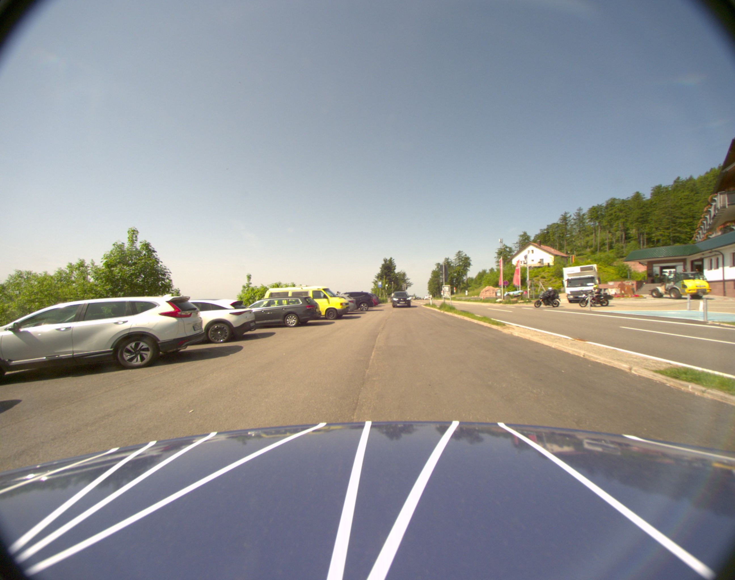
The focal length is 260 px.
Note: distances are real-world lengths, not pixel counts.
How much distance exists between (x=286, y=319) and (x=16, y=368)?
7.49 meters

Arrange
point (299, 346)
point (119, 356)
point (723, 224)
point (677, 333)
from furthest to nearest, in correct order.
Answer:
point (723, 224), point (677, 333), point (299, 346), point (119, 356)

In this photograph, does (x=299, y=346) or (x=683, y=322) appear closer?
(x=299, y=346)

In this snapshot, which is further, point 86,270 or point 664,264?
point 664,264

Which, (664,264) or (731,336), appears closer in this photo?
(731,336)

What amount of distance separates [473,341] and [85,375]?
33.7 feet

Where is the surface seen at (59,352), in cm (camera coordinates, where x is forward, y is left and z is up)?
(538, 645, -123)

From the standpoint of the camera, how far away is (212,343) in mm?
8573

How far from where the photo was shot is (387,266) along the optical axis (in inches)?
2717

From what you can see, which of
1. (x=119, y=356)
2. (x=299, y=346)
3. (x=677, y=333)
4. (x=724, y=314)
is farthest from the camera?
(x=724, y=314)

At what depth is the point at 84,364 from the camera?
18.0 ft

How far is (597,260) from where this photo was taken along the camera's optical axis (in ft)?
213

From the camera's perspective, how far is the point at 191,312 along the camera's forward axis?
7005 mm

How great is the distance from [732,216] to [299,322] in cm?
4361

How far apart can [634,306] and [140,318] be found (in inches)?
1189

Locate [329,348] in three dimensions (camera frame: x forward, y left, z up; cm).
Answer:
(774, 120, -166)

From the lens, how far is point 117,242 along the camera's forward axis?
1221 cm

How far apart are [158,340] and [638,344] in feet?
40.6

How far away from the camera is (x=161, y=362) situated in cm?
684

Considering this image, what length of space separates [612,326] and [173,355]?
15507 millimetres

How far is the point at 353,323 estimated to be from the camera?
44.3 feet

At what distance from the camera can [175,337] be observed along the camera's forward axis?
6.10 metres

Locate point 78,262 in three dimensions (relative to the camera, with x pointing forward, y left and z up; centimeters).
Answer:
(1146, 1291, 134)
